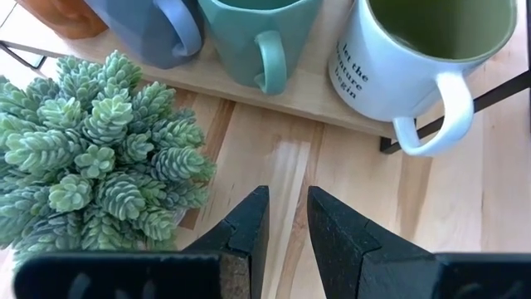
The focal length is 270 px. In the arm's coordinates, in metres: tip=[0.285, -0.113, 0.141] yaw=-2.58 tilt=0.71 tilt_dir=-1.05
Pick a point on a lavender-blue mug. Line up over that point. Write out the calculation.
Lavender-blue mug: pixel (153, 30)
Spot straight below the gripper: (273, 228)
Error right in the picture: about -0.090 m
Error up in the picture: about 0.129 m
Picture right, in the arm's axes = (cos(yaw), sin(yaw)) = (cos(-2.58), sin(-2.58)) = (-0.846, -0.533)
Picture up, in the arm's axes = (-sin(yaw), cos(yaw)) = (0.533, -0.846)
Move = error right * picture right + error up * picture up = -0.090 * (-0.846, -0.533) + 0.129 * (0.533, -0.846) = (0.145, -0.061) m
Goal = tip + move = (0.285, -0.113) + (0.145, -0.061) = (0.430, -0.174) m
Length of the move = sqrt(0.145^2 + (-0.061)^2) = 0.157 m
Lined up before the move (within 0.02 m)? 0.157 >= 0.02, so no
